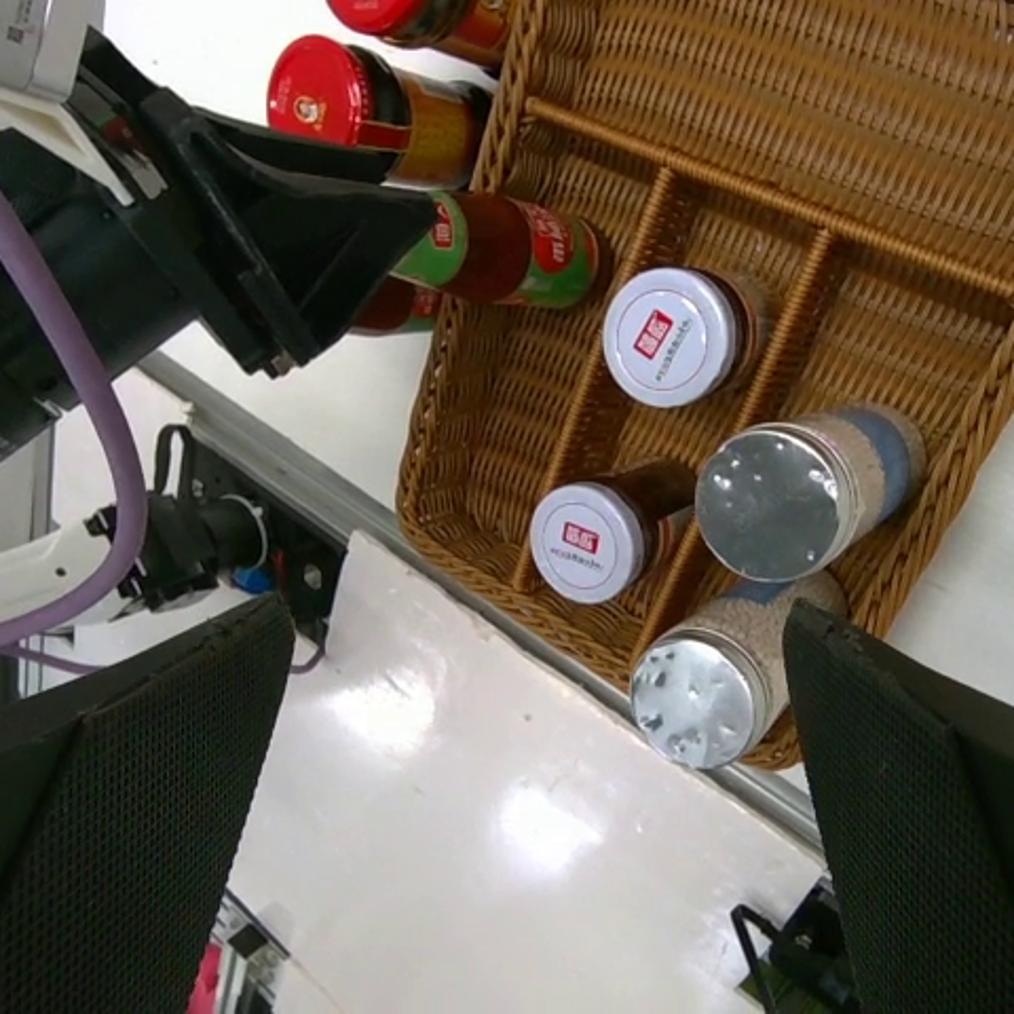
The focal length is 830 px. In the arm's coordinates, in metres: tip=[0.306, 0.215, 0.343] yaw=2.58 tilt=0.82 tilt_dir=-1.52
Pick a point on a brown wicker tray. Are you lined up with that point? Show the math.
Brown wicker tray: pixel (919, 170)
Going straight down, the gripper lands at: (809, 466)
Gap right in the image ≈ 0.002 m
Gap up in the image ≈ 0.119 m
Image right, in the arm's axes = (cos(yaw), sin(yaw)) = (cos(2.58), sin(2.58)) = (-0.846, 0.533)
Image up, in the arm's axes = (-sin(yaw), cos(yaw)) = (-0.533, -0.846)
Move = gap right × image right + gap up × image up = 0.002 × (-0.846, 0.533) + 0.119 × (-0.533, -0.846) = (-0.065, -0.100) m
Target = tip + move = (0.306, 0.215) + (-0.065, -0.100) = (0.241, 0.115) m
Length of the move = √((-0.065)² + (-0.100)²) = 0.119 m
Lined up (within 0.02 m)? 0.119 ≥ 0.02, so no
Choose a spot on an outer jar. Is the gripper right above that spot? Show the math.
Outer jar: pixel (708, 685)
Going straight down, the gripper lands at: (809, 466)
Gap right in the image ≈ -0.033 m
Gap up in the image ≈ -0.093 m
Image right, in the arm's axes = (cos(yaw), sin(yaw)) = (cos(2.58), sin(2.58)) = (-0.846, 0.533)
Image up, in the arm's axes = (-sin(yaw), cos(yaw)) = (-0.533, -0.846)
Move = gap right × image right + gap up × image up = -0.033 × (-0.846, 0.533) + (-0.093) × (-0.533, -0.846) = (0.077, 0.061) m
Target = tip + move = (0.306, 0.215) + (0.077, 0.061) = (0.383, 0.276) m
Length of the move = √(0.077² + 0.061²) = 0.098 m
Lined up (within 0.02 m)? 0.098 ≥ 0.02, so no
